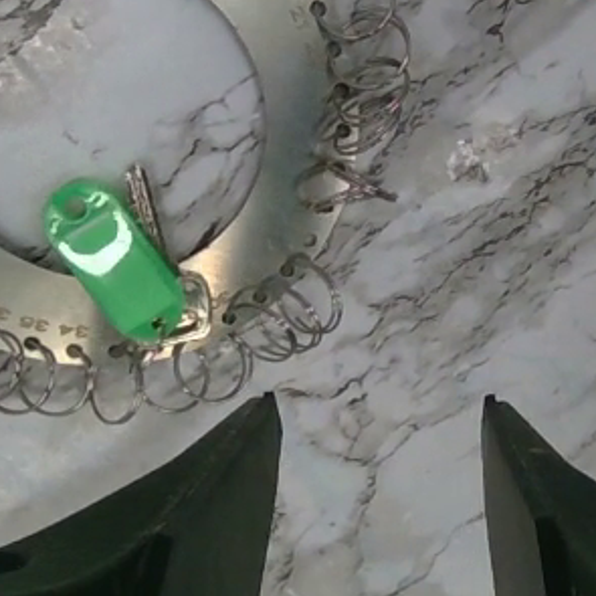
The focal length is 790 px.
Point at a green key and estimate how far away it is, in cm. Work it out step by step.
Location: (128, 277)
Edges: (61, 189), (169, 333)
Span in pixels = √((169 - 61)² + (333 - 189)²) = 180 px
Actual span ≈ 4.9 cm
Distance = focal length × actual span / span in pixels = 790 × 4.9 / 180 = 21.5 cm
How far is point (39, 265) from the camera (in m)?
0.22
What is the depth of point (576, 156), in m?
0.26
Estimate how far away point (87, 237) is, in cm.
21.5
